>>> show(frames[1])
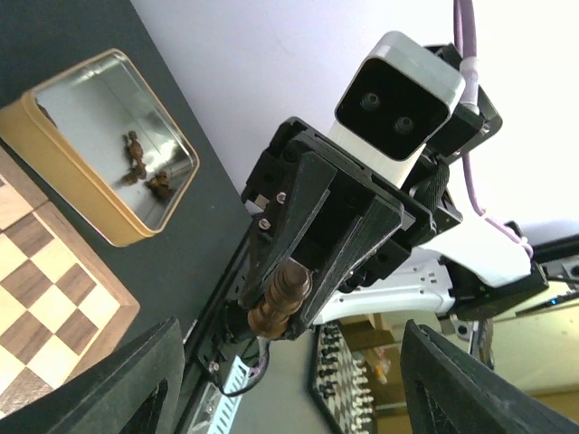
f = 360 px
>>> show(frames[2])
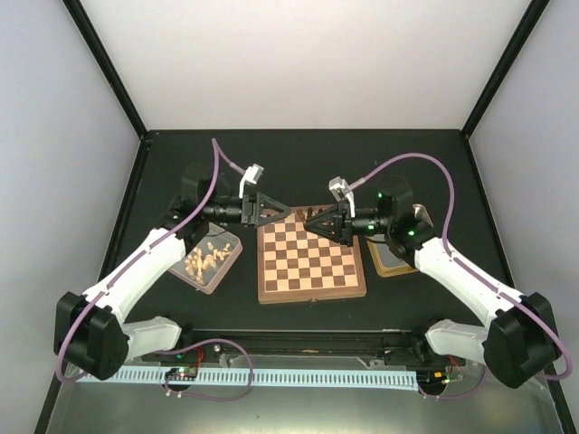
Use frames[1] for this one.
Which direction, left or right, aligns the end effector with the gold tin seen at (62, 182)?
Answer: left
